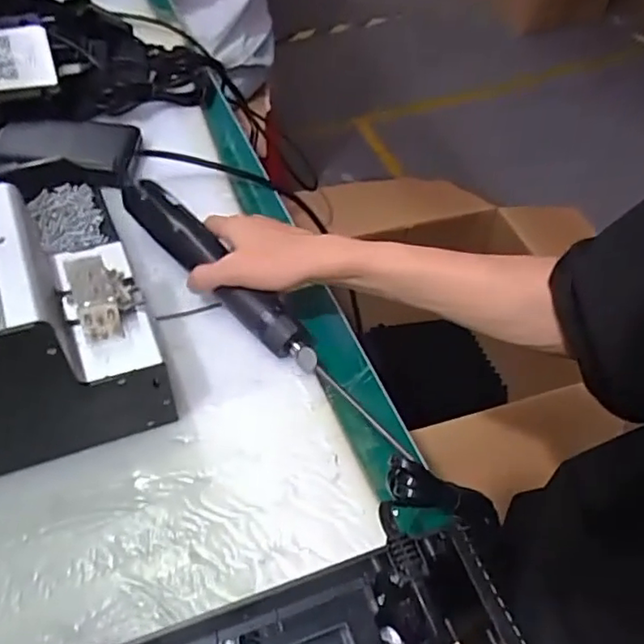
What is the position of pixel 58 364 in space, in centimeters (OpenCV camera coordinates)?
(-15.8, 2.7, 36.2)

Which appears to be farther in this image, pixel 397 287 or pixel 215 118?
pixel 215 118

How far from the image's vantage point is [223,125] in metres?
0.717

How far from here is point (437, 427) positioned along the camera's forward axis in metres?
0.827

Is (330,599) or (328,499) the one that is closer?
(330,599)

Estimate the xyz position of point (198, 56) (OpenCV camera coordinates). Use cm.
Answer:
(-15.1, -31.9, 78.7)

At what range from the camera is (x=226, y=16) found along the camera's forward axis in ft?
3.688

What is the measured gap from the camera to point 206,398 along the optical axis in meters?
0.466

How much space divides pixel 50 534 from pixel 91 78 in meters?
0.471

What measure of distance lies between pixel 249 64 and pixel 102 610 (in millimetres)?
1059

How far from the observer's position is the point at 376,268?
0.458 metres

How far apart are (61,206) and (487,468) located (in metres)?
0.606

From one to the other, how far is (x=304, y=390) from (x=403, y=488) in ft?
0.498

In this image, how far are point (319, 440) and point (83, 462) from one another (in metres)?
0.173

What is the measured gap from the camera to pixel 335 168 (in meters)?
1.788

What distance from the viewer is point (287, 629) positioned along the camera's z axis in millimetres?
272

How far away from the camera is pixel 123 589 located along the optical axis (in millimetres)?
369

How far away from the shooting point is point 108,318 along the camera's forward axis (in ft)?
1.359

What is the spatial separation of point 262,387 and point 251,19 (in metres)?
0.891

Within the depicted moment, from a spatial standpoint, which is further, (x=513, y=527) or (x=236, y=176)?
(x=236, y=176)

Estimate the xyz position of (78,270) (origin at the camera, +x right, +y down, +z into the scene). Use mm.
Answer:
(-164, -33, 412)

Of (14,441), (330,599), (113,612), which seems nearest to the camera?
(330,599)

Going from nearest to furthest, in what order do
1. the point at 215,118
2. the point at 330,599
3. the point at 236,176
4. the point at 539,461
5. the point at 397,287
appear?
the point at 330,599 < the point at 397,287 < the point at 236,176 < the point at 215,118 < the point at 539,461
